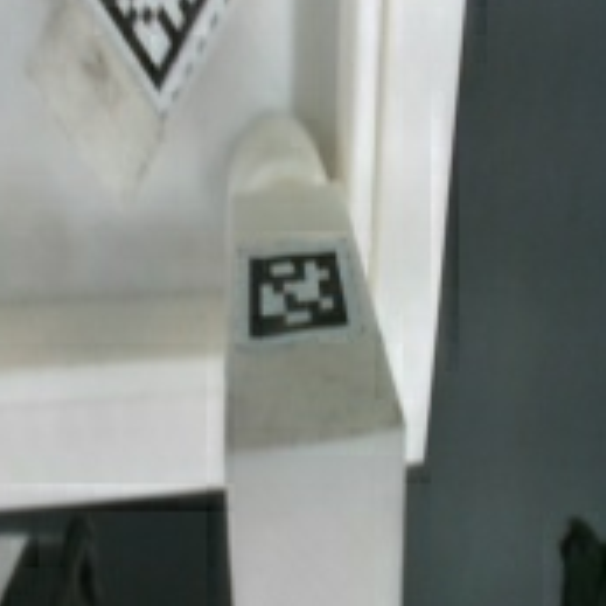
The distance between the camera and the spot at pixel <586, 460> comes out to 23.6 centimeters.
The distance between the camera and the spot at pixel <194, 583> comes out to 22.6 centimeters.
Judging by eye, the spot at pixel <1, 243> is 17.7 centimeters from the camera.
